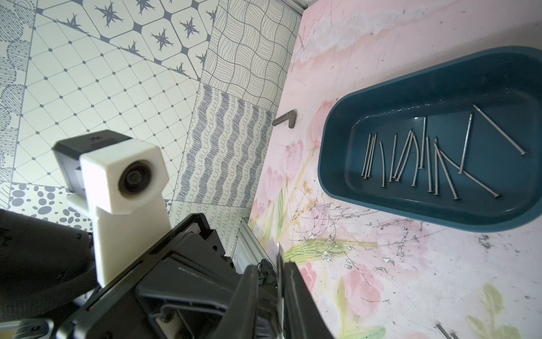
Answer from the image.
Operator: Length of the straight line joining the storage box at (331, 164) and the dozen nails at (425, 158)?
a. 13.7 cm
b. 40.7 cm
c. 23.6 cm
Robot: a
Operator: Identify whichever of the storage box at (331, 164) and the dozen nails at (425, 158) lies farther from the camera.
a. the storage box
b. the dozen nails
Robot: a
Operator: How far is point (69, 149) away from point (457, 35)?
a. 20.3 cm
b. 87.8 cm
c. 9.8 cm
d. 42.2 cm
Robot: d
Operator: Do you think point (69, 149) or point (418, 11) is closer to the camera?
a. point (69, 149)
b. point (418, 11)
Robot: a
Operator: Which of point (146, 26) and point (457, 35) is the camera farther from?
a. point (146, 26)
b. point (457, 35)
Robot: a
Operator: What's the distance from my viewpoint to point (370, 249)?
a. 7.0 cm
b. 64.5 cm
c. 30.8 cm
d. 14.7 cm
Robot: c
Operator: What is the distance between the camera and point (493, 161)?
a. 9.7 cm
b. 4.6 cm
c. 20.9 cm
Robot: c
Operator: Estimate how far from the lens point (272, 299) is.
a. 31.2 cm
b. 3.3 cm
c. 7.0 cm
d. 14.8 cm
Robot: c
